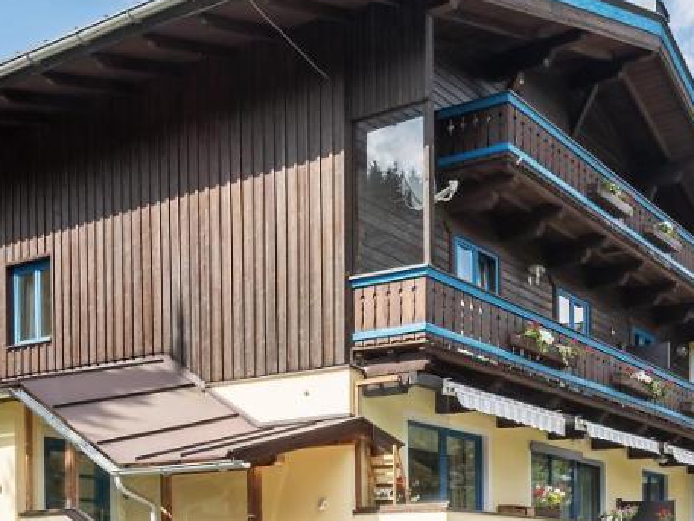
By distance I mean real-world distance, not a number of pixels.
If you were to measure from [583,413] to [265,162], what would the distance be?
730cm

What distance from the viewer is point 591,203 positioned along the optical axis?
20495mm

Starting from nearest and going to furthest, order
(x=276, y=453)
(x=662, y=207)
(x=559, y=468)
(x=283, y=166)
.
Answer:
1. (x=276, y=453)
2. (x=283, y=166)
3. (x=559, y=468)
4. (x=662, y=207)

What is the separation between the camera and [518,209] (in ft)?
66.0

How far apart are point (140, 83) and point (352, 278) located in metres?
5.75

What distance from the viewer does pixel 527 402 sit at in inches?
742

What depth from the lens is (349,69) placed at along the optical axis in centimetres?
1779

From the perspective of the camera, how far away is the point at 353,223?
17.2m

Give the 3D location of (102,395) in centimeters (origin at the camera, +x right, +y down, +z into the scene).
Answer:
(-346, 197, 1816)

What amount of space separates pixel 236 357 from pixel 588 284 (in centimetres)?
862

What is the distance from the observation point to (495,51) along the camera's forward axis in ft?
66.4

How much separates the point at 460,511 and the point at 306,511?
95.8 inches

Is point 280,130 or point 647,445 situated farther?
point 647,445

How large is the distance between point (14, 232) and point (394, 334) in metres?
9.01

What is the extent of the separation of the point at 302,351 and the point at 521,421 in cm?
355

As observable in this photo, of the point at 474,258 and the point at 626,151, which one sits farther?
the point at 626,151

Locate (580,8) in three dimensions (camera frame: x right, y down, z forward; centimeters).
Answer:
(380, -414, 1917)

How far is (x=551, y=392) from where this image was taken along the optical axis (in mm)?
19009

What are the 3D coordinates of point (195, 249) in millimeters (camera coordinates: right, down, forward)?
(-2282, -165, 19290)

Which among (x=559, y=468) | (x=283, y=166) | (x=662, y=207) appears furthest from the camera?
(x=662, y=207)

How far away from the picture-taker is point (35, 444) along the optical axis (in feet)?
61.3

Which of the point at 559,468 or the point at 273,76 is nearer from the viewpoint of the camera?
the point at 273,76

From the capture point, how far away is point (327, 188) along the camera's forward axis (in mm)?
17424
